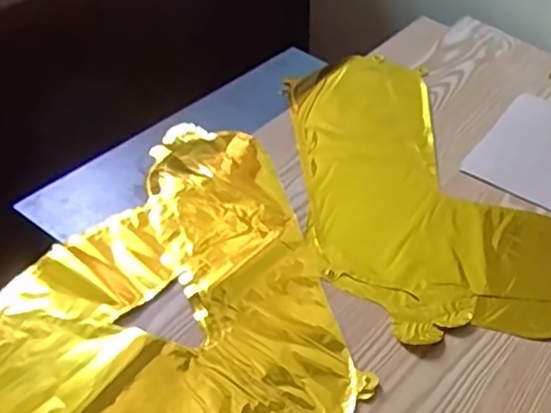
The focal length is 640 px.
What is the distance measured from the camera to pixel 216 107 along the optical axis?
0.764 meters

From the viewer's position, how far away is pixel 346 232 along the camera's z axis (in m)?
0.589

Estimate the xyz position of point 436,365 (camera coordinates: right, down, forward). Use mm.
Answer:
(127, 125, 478)

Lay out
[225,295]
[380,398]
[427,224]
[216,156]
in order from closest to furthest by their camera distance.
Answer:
1. [380,398]
2. [225,295]
3. [427,224]
4. [216,156]

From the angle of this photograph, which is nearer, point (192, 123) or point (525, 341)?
point (525, 341)

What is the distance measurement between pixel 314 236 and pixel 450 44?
1.293 ft

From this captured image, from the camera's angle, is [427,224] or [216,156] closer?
[427,224]

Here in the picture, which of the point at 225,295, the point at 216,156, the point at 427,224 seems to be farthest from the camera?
the point at 216,156

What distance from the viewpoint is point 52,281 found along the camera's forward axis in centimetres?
55.0

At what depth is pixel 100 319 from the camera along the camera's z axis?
1.675 ft

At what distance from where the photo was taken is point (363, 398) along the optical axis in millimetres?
457

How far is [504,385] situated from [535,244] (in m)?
0.158

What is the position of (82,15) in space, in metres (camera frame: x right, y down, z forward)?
(-0.293, -0.291, 1.095)

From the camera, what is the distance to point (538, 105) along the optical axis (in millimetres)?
742

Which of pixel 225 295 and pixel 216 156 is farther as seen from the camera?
pixel 216 156

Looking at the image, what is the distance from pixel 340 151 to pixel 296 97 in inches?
4.56

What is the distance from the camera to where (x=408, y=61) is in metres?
0.801

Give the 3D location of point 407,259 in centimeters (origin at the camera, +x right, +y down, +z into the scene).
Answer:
(11.9, 4.8, 56.0)

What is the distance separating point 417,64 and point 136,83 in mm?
622

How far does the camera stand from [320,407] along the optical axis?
0.448 m

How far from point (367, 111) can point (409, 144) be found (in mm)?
71

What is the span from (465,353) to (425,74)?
0.402 meters

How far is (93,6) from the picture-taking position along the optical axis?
3.621 feet
